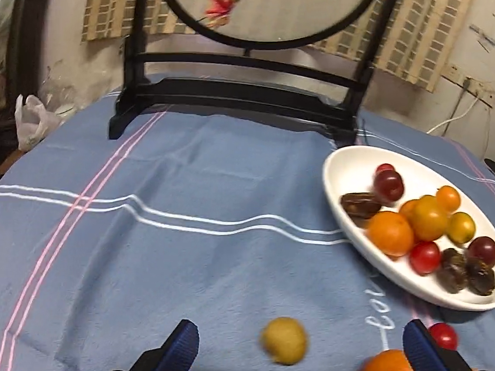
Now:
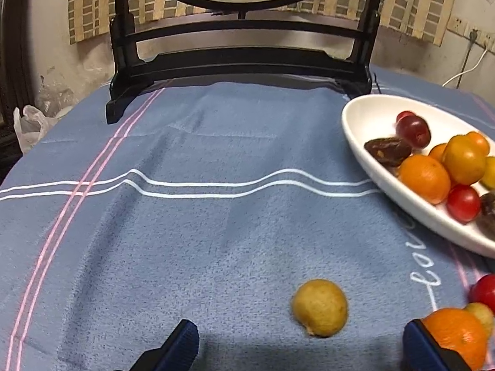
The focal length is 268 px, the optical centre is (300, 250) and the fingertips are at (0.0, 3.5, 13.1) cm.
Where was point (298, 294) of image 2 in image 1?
[267, 327]
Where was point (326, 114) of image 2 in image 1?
[311, 160]
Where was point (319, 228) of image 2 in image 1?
[291, 271]
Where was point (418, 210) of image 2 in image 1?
[379, 264]
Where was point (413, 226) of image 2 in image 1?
[376, 275]
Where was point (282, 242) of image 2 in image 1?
[257, 281]
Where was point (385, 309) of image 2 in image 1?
[340, 346]
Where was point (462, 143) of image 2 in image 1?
[429, 203]
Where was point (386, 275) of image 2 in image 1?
[344, 317]
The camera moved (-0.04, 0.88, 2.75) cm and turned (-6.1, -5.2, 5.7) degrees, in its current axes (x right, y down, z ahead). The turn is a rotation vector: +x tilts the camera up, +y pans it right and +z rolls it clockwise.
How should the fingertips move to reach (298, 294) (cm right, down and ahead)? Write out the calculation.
Same point in image 1: (267, 327)
Lens distortion: small
Without the rotation = (267, 327) rotated by (6.1, 5.2, -5.7) degrees = (298, 298)
Disparity in y = 298 − 294 = 4 px, too small to triangulate
Estimated depth ≈ 13.3 cm
Right of the camera = (x − centre x) × depth / focal length = (298 − 300) × 13.3 / 268 = -0.1 cm
Down from the camera = (y − centre y) × depth / focal length = (294 − 250) × 13.3 / 268 = 2.2 cm
From the fingertips = (right, down, depth) − fingertips = (-0.1, 2.2, 13.3) − (0.0, 3.5, 13.1) = (-0.1, -1.3, 0.2) cm
Between the fingers? maybe
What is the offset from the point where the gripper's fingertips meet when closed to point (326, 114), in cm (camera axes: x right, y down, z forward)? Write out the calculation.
Same point in image 1: (311, 160)
Lens distortion: too large to triangulate
Estimated depth ≈ 28.9 cm
Right of the camera ≈ 3.1 cm
Down from the camera ≈ -16.3 cm
From the fingertips = (right, down, depth) − fingertips = (3.1, -16.3, 28.9) − (0.0, 3.5, 13.1) = (3.1, -19.8, 15.8) cm
Between the fingers? no
